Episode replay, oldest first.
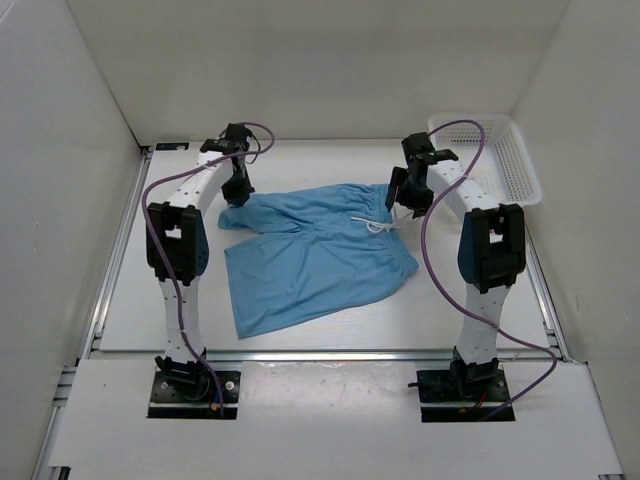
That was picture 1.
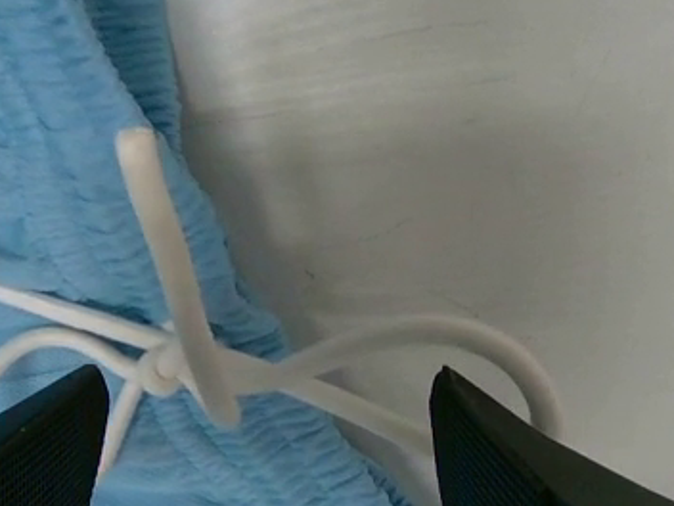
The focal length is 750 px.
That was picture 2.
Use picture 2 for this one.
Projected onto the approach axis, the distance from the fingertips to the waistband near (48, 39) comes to 66 mm.
